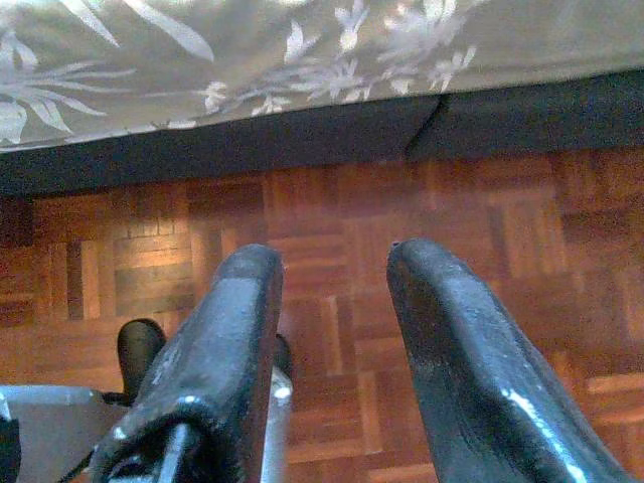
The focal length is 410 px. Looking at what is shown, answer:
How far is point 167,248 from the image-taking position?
2.260 feet

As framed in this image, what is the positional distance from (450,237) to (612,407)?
0.43m

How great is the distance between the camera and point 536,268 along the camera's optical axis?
752 mm

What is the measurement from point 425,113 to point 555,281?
45.5 centimetres

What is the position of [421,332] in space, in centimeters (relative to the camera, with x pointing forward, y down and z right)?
(8.1, 1.9, 1.9)

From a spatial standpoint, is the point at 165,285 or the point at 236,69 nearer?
the point at 236,69

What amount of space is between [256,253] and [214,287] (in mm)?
17

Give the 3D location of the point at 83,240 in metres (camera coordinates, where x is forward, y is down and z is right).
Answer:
(0.677, 0.008, -0.408)

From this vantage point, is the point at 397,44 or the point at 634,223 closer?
the point at 397,44

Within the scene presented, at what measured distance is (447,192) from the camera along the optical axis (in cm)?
74.8

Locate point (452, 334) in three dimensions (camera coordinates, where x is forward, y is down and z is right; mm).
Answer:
(64, 16, 20)

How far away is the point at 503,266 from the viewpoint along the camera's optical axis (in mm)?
745

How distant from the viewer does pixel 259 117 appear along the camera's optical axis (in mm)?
482

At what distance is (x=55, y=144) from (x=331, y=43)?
0.34 metres

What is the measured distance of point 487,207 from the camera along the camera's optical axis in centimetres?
75.4

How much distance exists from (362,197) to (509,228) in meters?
0.28

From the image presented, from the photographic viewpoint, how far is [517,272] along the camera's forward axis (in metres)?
0.75

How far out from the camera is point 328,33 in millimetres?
364

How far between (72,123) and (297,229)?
1.232 feet

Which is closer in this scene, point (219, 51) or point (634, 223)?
point (219, 51)

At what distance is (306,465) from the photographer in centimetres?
67.1
